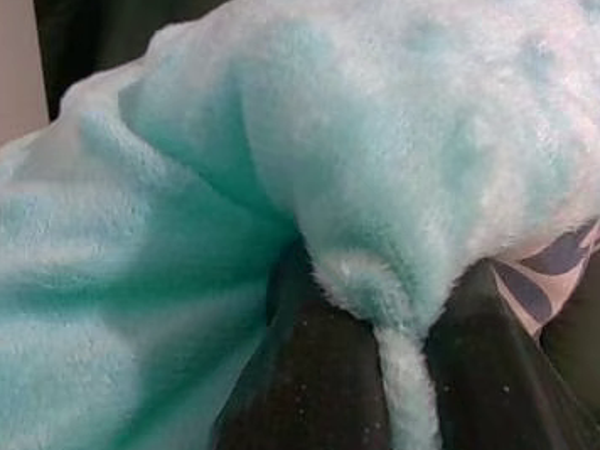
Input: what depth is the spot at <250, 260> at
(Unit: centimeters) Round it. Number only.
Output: 10
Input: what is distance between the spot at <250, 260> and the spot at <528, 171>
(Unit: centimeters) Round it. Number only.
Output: 4
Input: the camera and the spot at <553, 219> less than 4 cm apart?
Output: No
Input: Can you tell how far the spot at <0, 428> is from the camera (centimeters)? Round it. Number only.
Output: 8
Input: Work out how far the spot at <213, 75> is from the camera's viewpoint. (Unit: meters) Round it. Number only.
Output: 0.10
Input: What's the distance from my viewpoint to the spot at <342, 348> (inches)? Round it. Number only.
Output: 3
